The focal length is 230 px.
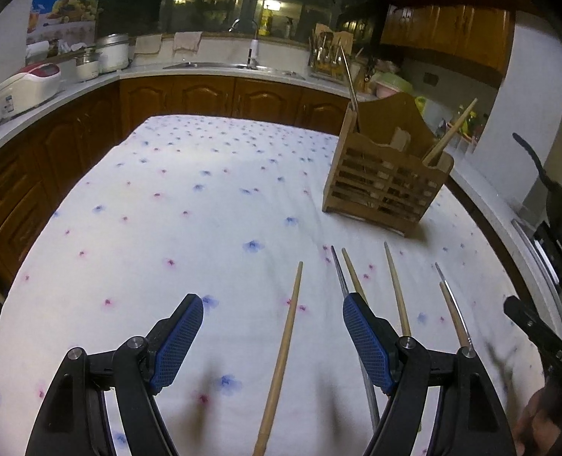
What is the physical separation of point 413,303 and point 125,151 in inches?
19.02

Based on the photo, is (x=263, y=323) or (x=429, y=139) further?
(x=429, y=139)

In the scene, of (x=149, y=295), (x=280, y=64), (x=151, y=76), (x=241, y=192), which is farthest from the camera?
(x=280, y=64)

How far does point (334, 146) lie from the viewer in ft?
1.631

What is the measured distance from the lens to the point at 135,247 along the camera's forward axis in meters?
0.201

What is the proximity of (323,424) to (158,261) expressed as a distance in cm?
20.1

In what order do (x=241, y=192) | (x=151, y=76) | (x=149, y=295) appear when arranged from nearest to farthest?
1. (x=149, y=295)
2. (x=241, y=192)
3. (x=151, y=76)

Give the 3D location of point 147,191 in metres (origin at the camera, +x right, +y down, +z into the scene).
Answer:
(-0.172, -0.048, 0.263)

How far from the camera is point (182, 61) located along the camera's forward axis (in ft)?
4.139

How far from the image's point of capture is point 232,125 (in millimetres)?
474

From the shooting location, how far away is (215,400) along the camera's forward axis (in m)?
0.124

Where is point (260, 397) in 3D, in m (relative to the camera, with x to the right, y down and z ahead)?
(-0.013, 0.120, 0.133)

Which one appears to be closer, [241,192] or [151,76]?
[241,192]

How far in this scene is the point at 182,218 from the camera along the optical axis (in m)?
0.243

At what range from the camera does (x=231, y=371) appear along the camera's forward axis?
0.472 ft

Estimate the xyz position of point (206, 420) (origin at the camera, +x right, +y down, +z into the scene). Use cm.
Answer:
(-4.9, 13.1, 11.1)

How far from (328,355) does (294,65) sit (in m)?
1.733

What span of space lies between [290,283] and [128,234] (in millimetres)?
175

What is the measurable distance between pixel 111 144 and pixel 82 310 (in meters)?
1.322

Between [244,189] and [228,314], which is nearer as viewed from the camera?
[228,314]

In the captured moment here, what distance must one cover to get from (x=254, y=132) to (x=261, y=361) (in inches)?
16.98

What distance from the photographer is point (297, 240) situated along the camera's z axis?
0.842 feet

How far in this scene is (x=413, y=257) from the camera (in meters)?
0.279
